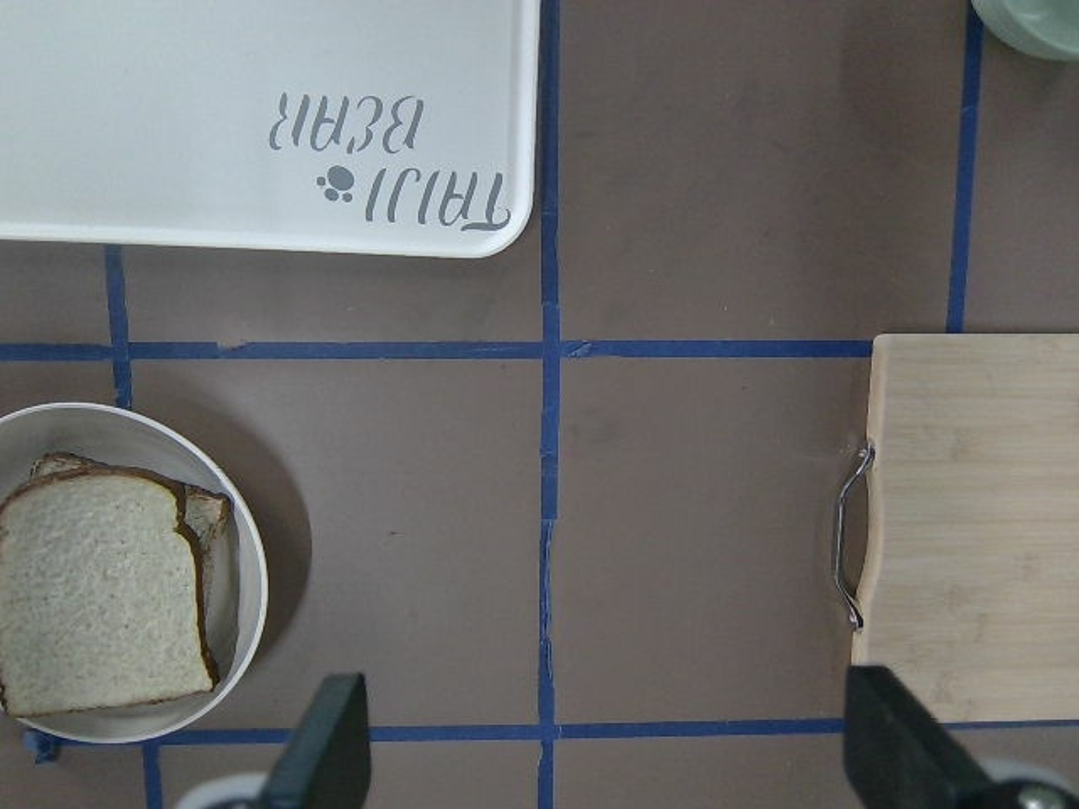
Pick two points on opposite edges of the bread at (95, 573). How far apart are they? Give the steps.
Actual size ≈ 13.1 cm
Edge pixels: (83, 466), (110, 704)
Size in the image = sqrt((110 - 83)^2 + (704 - 466)^2) = 240 px
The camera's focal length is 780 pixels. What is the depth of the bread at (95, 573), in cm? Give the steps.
Distance from the camera = focal length * actual size / size in the image = 780 * 13.1 / 240 = 42.6 cm
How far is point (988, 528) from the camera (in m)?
0.460
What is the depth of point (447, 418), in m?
0.455
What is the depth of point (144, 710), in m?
0.461
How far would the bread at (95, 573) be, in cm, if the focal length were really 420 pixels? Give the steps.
Distance from the camera = focal length * actual size / size in the image = 420 * 13.1 / 240 = 22.9 cm
